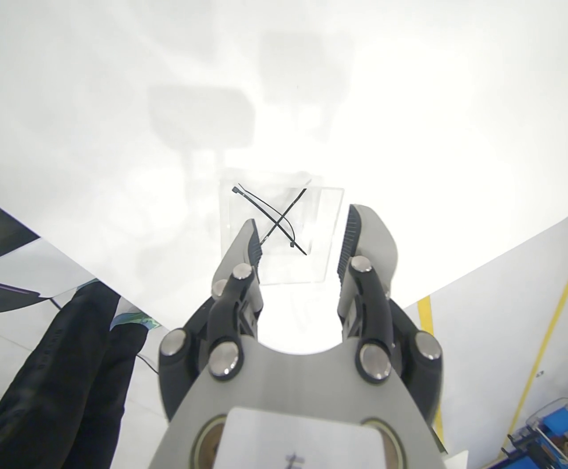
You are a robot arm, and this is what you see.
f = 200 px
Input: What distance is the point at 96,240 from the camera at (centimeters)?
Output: roughly 17.0 cm
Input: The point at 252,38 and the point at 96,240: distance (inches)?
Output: roughly 8.1 in
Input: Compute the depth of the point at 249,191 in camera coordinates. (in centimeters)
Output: roughly 18.2 cm
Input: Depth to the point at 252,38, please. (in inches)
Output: roughly 5.4 in
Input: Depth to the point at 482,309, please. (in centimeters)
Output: roughly 168.8 cm
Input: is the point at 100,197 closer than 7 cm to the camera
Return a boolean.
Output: false
